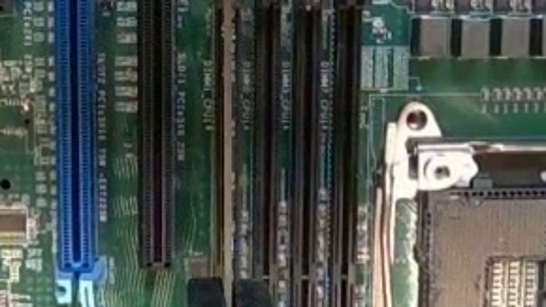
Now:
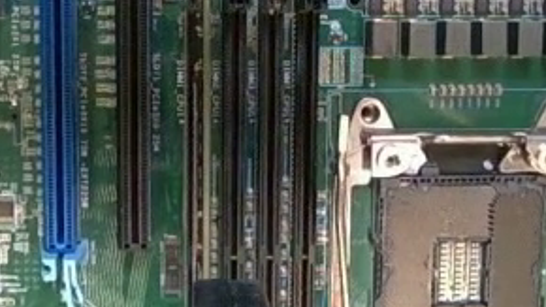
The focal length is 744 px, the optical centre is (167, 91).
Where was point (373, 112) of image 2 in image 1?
[420, 118]
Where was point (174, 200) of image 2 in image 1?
[200, 214]
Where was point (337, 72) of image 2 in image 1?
[381, 74]
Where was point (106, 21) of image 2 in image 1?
[126, 18]
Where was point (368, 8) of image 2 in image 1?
[414, 4]
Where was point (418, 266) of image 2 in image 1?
[469, 287]
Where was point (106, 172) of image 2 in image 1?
[126, 183]
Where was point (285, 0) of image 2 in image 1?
out of view
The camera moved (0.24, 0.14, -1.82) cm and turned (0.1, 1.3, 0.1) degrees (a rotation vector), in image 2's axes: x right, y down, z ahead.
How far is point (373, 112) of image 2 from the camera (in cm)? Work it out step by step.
Match in image 1: (420, 118)
Lens distortion: small
With the camera's turn undone = (420, 118) rotated by (-0.1, -1.3, -0.1) degrees = (401, 119)
Shift in x = 401 − 373 = 28 px
Pixels from centre = 401 − 167 = 234 px
Depth = (focal length × move right − pixels from centre × move ahead) / shift = (744 × 0.24 − 234 × (-1.82)) / 28 = (178.56 − (-425.88)) / 28 = 604.44 / 28 = 21.6 cm
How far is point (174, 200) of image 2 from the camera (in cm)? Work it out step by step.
Match in image 1: (200, 214)
Lens distortion: small
With the camera's turn undone = (200, 214) rotated by (-0.1, -1.3, -0.1) degrees = (183, 215)
Shift in y = 215 − 200 = 15 px
Pixels from centre = 215 − 91 = 124 px
Depth = (focal length × move down − pixels from centre × move ahead) / shift = (744 × 0.14 − 124 × (-1.82)) / 15 = (104.16 − (-225.68)) / 15 = 329.84 / 15 = 22.0 cm
